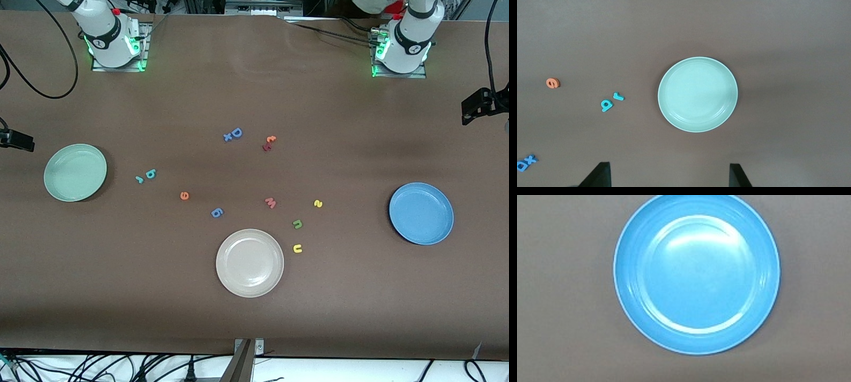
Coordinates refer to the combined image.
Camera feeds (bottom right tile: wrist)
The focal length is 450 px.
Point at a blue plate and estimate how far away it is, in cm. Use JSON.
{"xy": [698, 269], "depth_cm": 54.5}
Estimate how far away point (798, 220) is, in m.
0.539
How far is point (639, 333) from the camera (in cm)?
56.8
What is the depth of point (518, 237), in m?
0.548
